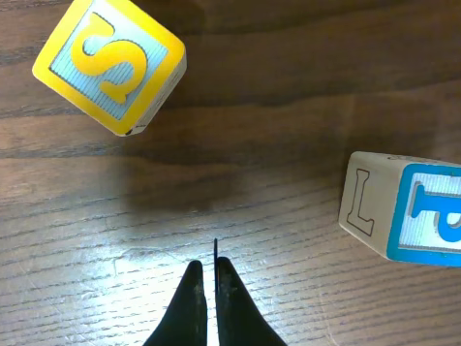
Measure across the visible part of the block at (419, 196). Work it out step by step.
Actual span ≈ 3.0 cm
Edges: (409, 262), (426, 159)
Apparent span = √((426 − 409)² + (262 − 159)²) = 104 px
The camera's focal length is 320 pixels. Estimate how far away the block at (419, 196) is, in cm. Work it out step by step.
Depth = focal length × actual span / apparent span = 320 × 3.0 / 104 = 9.2 cm
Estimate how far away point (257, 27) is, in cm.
11.1
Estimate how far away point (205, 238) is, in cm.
12.2
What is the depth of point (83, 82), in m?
0.083
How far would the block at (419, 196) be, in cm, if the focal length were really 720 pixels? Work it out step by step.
Depth = focal length × actual span / apparent span = 720 × 3.0 / 104 = 20.8 cm
